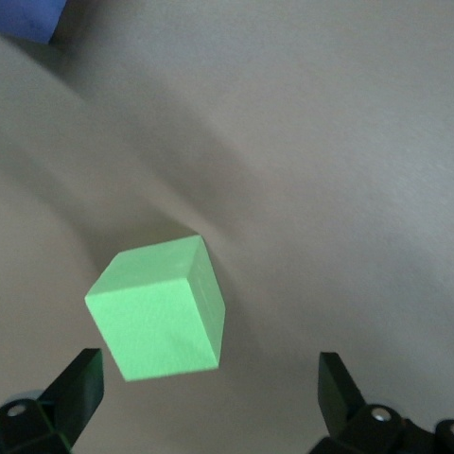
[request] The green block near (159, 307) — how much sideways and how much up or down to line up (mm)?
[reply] 28 millimetres to the left and 21 millimetres up
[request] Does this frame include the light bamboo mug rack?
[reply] No
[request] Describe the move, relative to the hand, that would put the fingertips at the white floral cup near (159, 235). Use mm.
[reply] White floral cup not visible
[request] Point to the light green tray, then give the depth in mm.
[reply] No light green tray in view
